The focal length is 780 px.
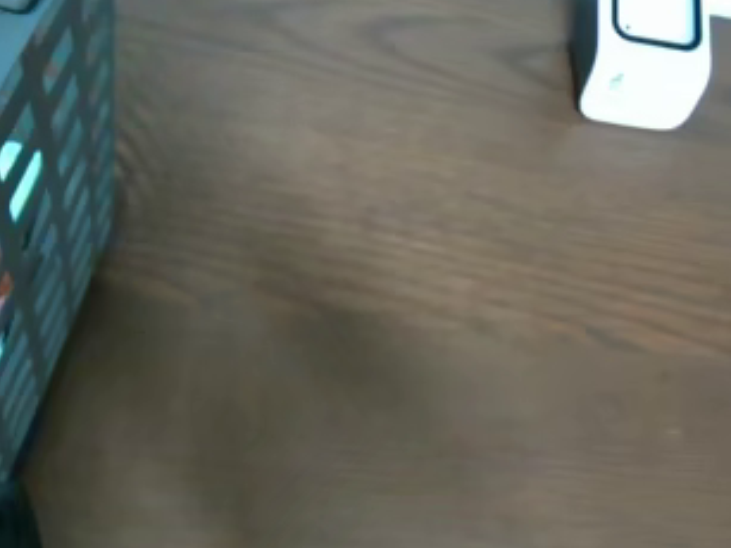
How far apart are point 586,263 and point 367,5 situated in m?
0.269

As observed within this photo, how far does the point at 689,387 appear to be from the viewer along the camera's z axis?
47.7 centimetres

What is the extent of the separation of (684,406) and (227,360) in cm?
27.8

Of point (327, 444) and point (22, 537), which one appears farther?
point (327, 444)

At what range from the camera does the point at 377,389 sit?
17.53 inches

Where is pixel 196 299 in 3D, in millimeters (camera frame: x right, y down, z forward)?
(-98, 14, 457)

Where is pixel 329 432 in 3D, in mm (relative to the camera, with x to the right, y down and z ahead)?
(-19, 87, 429)

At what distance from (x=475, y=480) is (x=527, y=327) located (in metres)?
0.105

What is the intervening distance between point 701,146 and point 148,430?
450 millimetres

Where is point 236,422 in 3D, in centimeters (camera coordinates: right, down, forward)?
(-6.9, 8.0, 42.3)

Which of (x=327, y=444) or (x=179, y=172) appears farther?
(x=179, y=172)

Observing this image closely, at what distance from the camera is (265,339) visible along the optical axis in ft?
1.481

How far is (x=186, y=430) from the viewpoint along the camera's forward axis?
418mm

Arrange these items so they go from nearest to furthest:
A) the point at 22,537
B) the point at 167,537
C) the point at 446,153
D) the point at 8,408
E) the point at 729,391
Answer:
1. the point at 22,537
2. the point at 8,408
3. the point at 167,537
4. the point at 729,391
5. the point at 446,153

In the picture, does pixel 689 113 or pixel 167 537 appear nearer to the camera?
pixel 167 537

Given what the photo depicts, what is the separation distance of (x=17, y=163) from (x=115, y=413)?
0.204 metres

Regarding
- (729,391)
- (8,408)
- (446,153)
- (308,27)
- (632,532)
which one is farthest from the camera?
(308,27)

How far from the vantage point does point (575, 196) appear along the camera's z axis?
0.541m

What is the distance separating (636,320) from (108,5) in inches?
14.34

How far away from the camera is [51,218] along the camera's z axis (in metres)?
0.300

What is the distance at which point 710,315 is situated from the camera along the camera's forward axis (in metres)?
0.507

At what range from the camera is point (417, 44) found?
0.594 meters

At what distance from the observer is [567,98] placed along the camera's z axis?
591 mm
